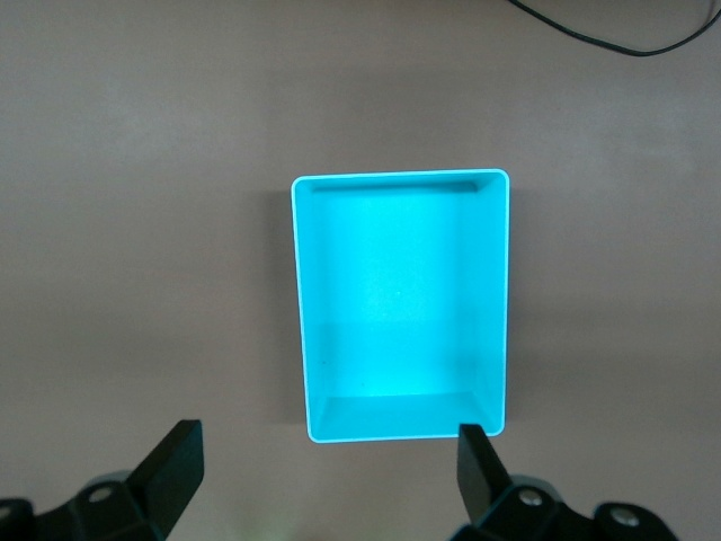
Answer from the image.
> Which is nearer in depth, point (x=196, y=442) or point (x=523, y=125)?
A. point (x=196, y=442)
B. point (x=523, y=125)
A. point (x=196, y=442)
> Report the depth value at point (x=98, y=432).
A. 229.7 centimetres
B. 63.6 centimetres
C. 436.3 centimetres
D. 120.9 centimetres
B. 63.6 centimetres
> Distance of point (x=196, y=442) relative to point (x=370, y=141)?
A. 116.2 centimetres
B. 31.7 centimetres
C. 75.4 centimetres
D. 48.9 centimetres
D. 48.9 centimetres
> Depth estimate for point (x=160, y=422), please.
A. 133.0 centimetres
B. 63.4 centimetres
B. 63.4 centimetres
